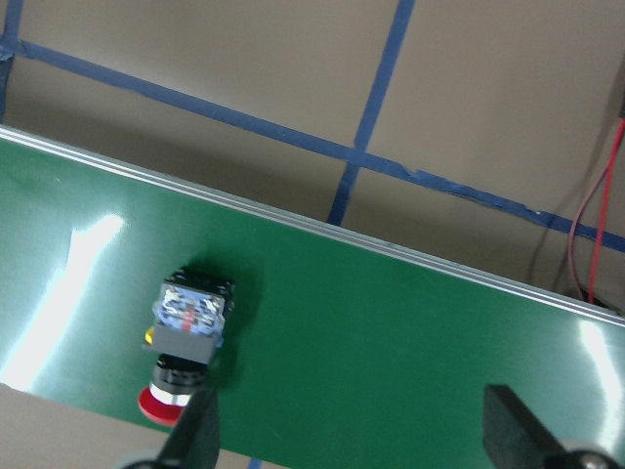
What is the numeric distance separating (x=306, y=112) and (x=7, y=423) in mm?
347

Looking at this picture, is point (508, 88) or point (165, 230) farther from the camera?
point (508, 88)

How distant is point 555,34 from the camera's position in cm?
28.5

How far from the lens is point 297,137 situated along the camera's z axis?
1.005 feet

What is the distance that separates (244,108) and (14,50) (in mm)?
158

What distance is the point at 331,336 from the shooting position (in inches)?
10.38

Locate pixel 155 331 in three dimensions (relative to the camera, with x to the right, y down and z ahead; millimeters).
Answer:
(-83, 51, 238)

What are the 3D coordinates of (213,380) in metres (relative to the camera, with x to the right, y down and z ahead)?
(-0.061, 0.088, 0.272)

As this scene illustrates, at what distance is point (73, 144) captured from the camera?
0.313 meters

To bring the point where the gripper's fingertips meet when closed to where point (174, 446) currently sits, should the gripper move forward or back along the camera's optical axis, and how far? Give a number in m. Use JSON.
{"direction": "back", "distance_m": 0.047}

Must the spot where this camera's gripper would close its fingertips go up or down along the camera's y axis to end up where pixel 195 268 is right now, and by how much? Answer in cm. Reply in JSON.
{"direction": "up", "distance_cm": 3.9}

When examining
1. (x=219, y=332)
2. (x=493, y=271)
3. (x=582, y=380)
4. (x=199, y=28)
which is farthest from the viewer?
(x=493, y=271)

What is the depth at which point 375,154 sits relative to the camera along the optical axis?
1.008 feet

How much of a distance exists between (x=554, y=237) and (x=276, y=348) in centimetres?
20.5

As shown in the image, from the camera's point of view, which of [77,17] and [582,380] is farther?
[77,17]

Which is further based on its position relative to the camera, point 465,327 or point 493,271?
point 493,271

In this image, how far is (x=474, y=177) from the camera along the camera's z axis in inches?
12.13

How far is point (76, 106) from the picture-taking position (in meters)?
0.307

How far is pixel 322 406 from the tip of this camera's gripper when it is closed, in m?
0.123

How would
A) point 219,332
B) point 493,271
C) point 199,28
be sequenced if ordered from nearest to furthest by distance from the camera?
point 219,332 → point 199,28 → point 493,271

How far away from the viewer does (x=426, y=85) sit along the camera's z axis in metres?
0.295

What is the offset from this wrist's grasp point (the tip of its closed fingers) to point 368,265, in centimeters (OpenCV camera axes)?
(1.8, -4.1, 9.2)

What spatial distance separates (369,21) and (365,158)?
0.281 feet

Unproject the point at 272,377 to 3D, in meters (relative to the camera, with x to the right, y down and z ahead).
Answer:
(-0.025, 0.085, 0.271)

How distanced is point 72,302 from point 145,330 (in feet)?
0.149

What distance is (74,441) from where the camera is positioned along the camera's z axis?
36.9 centimetres

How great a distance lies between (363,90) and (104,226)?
180 millimetres
